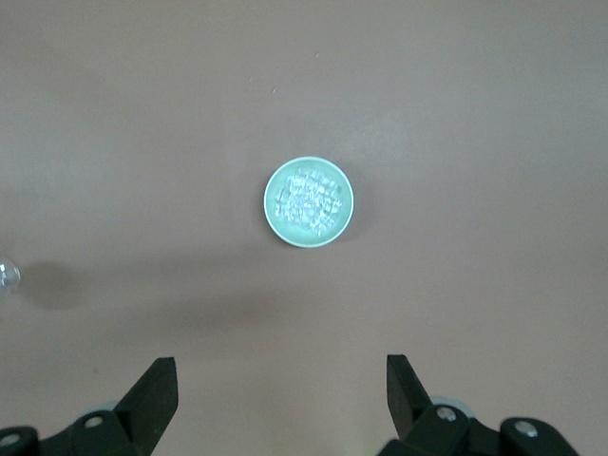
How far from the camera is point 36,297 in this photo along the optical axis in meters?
0.609

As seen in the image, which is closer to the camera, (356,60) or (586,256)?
(356,60)

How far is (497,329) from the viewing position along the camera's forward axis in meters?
0.636

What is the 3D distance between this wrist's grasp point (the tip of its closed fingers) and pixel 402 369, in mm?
57

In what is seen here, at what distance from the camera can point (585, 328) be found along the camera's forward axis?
640 mm

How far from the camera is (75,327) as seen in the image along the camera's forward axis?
61.6 centimetres

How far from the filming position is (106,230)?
599mm

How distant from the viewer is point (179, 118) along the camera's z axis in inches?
22.92

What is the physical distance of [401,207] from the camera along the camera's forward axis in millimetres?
608

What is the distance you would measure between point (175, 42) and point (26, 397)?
0.648m

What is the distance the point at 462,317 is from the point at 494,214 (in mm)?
185

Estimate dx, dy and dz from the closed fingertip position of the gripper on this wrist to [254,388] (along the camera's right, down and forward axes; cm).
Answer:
(-8.0, 21.6, 47.3)

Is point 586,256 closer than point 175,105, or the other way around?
point 175,105

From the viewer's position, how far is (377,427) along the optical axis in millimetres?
652

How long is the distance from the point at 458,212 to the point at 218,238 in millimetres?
401

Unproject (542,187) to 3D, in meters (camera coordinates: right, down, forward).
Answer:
(0.396, -0.070, 0.610)

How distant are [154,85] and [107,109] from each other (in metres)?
0.084

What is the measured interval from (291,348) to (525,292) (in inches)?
16.38

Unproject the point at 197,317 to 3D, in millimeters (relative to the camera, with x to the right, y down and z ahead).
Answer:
(-184, 149, 619)

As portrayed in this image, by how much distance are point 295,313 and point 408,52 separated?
1.517 ft

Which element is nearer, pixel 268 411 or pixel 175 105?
pixel 175 105

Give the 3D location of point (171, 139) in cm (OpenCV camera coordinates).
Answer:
(-21.5, -14.4, 58.5)

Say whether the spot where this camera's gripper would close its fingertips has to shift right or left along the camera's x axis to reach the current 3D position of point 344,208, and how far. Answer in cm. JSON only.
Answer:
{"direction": "right", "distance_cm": 7.0}

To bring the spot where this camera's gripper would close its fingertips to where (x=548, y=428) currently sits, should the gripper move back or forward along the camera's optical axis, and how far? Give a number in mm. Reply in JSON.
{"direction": "back", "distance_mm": 69}

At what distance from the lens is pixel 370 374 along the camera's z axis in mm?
640
